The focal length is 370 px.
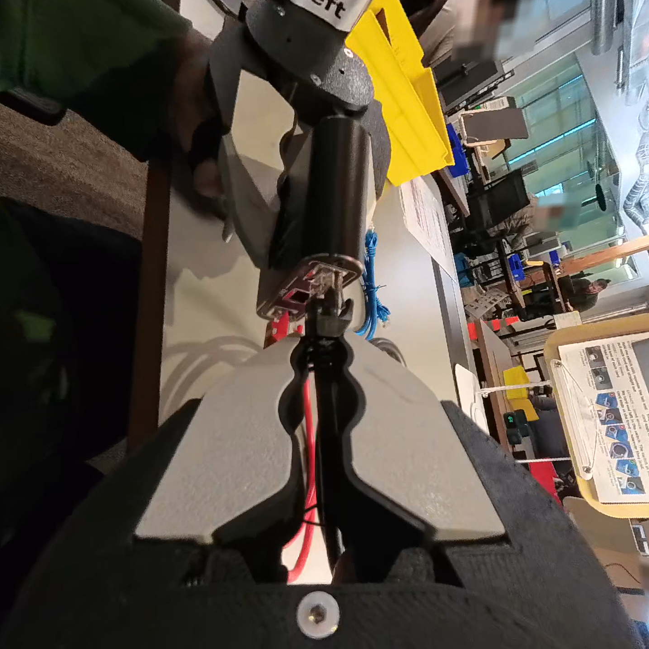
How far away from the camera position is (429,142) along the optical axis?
58.0cm

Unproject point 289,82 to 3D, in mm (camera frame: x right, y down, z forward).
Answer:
(-16, -115, 191)

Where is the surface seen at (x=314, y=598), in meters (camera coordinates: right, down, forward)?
(-0.001, 0.039, 0.048)

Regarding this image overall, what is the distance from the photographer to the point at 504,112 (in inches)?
113.61

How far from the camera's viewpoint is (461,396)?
0.661 m

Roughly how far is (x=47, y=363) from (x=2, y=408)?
3.5 centimetres

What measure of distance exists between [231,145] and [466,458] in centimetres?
14.6

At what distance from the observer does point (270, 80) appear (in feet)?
0.634

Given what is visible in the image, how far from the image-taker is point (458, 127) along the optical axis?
2932mm

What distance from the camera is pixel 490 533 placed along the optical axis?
2.36 inches

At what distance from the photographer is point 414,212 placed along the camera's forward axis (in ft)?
2.480

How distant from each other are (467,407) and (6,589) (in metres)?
0.660

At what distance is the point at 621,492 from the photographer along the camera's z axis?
1.872 ft

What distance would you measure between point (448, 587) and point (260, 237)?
13.2 centimetres

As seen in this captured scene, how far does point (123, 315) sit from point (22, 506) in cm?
19.4

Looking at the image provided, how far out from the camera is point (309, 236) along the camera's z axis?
0.121 meters

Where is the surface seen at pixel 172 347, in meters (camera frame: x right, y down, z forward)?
(-0.089, 0.015, 0.217)
